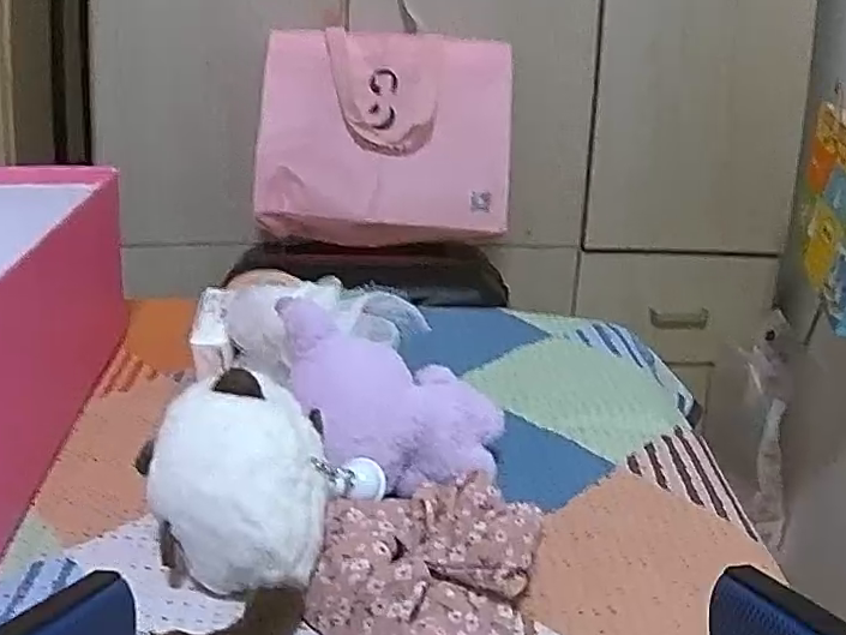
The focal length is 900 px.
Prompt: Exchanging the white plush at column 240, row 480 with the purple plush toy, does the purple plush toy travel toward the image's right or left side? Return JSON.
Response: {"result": "left"}

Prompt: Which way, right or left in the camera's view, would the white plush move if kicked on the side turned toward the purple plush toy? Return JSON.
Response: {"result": "left"}

